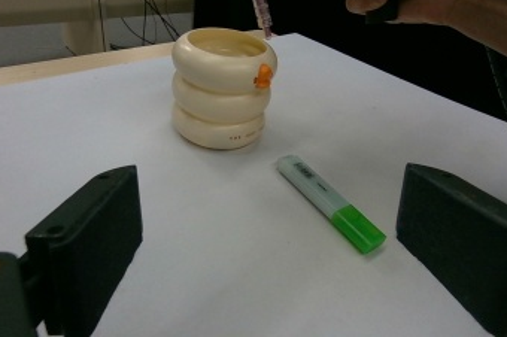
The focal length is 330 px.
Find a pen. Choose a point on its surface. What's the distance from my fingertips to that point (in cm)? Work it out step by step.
Where the fingertips would meet: pixel (271, 179), depth ≈ 11.4 cm
Pen: pixel (343, 215), depth ≈ 27.0 cm
Ahead = object depth − fingertip depth = 27.0 − 11.4 = 15.6 cm
Right of the fingertips ≈ 7.3 cm
Down from the fingertips ≈ 4.0 cm
Straight-line distance = √(ahead² + right² + down²) = √(15.6² + 7.3² + 4.0²) = 17.7 cm
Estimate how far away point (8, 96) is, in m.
0.36
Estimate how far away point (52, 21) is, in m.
1.48
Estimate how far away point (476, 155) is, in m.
0.41
